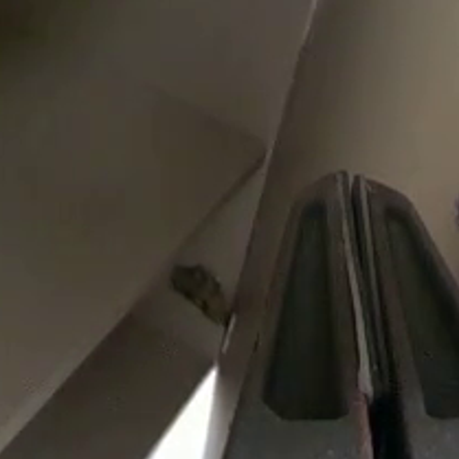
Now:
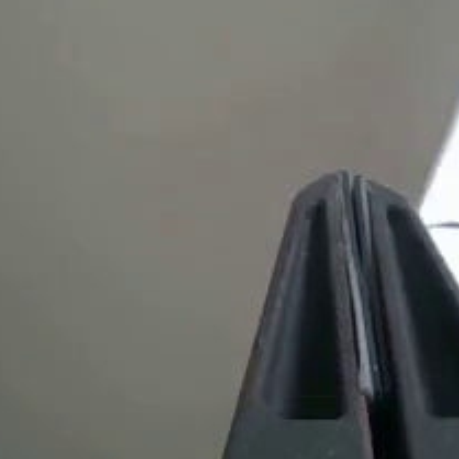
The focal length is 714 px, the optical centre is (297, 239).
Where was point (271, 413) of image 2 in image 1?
on the gripper
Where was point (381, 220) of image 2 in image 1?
on the gripper
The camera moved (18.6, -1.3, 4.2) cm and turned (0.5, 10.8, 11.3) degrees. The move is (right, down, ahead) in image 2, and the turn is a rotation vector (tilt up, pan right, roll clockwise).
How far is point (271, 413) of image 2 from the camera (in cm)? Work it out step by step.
Same point in image 1: it moves with the camera, so can't triangulate
Depth by eye: about 7.7 cm
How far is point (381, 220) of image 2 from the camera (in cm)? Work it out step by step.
Same point in image 1: it moves with the camera, so can't triangulate
Depth by eye: about 10.5 cm
